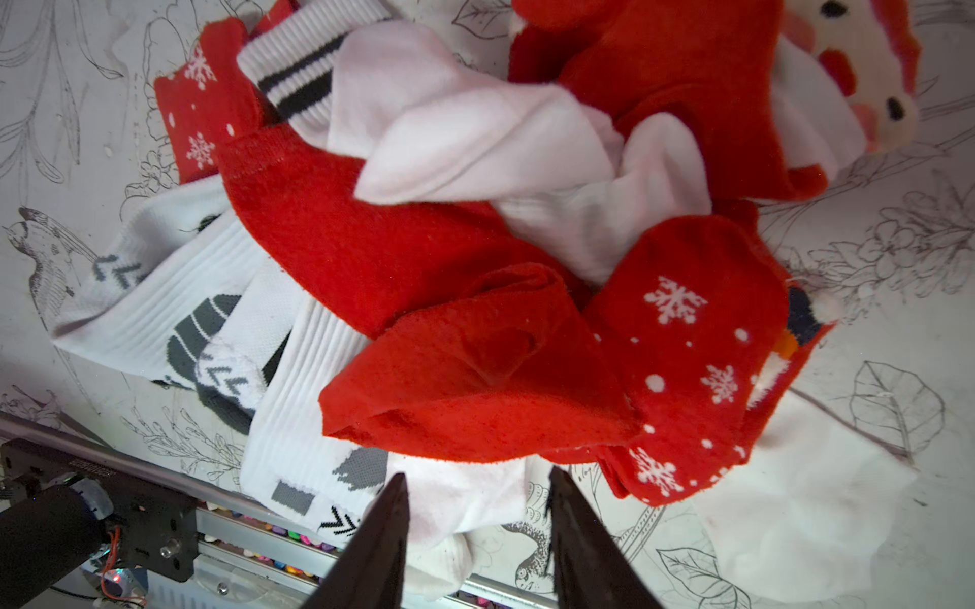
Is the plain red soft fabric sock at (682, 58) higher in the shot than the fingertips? Yes
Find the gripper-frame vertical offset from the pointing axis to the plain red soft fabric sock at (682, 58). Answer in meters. Up 0.104 meters
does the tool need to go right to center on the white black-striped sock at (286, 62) No
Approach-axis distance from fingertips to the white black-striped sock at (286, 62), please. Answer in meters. Roughly 0.117 meters
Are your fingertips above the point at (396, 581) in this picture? Yes
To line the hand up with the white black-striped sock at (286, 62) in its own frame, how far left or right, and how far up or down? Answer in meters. Left 0.087 meters, up 0.107 meters
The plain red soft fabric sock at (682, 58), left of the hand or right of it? Right
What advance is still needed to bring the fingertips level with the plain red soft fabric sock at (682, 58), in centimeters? Roughly 7.7 centimeters
